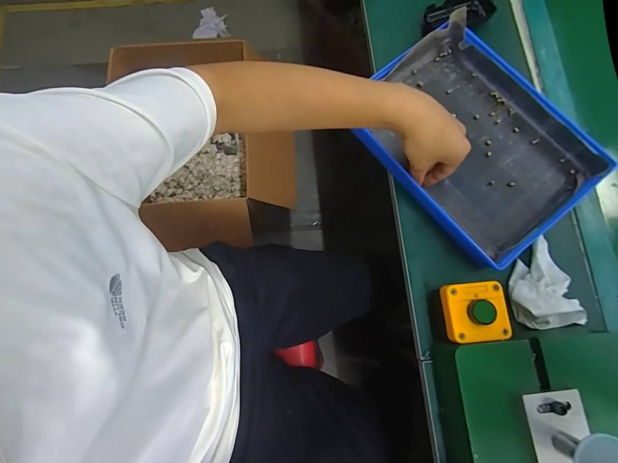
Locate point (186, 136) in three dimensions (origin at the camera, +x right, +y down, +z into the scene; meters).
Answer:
(-0.121, -0.094, 0.307)

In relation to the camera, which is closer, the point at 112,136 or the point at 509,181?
the point at 112,136

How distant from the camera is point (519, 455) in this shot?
33.2cm

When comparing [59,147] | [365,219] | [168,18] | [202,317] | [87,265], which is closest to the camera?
[59,147]

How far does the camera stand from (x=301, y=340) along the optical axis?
0.61 metres

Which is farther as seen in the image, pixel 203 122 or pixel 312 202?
pixel 312 202

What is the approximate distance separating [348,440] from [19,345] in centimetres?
57.5

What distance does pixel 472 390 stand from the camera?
0.35 metres

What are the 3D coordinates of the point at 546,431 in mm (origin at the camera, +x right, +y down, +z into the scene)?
(249, 210, 328)

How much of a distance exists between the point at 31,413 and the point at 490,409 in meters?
0.41

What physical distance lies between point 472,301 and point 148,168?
0.38 m

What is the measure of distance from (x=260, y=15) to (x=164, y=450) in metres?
1.83

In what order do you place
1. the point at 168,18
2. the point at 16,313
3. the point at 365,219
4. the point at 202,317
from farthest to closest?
the point at 168,18 > the point at 365,219 > the point at 202,317 > the point at 16,313

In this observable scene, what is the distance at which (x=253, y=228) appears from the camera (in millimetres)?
1150

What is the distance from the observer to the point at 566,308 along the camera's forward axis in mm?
394

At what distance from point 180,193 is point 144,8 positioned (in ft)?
3.63

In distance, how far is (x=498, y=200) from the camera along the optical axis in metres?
0.46

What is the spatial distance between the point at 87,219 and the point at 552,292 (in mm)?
517

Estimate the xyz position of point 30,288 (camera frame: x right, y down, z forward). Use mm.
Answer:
(-170, 35, 187)

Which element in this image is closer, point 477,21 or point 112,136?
point 112,136

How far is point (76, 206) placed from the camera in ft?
0.69

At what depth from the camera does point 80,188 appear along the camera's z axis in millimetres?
214

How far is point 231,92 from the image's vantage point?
33.3cm
